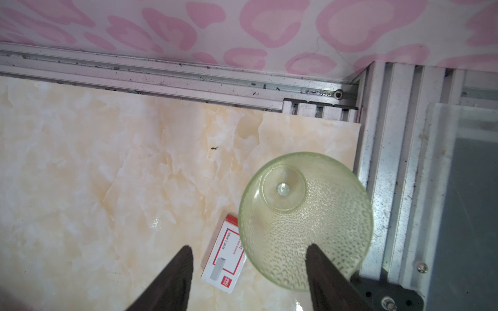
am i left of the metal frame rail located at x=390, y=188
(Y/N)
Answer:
Y.
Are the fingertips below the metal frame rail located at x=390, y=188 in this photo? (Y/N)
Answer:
Y.
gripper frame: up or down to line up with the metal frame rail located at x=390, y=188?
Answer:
Down.
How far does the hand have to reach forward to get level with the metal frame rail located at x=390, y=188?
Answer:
9.4 centimeters.
